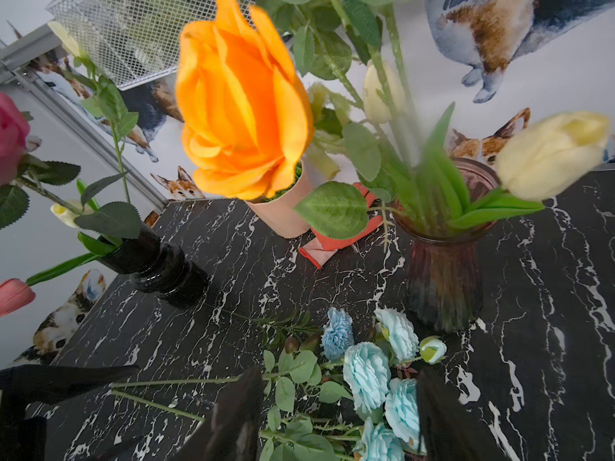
Prompt: What's the spacing between the jaw tips and the aqua bloom at x=366, y=373?
Response: 22.8 cm.

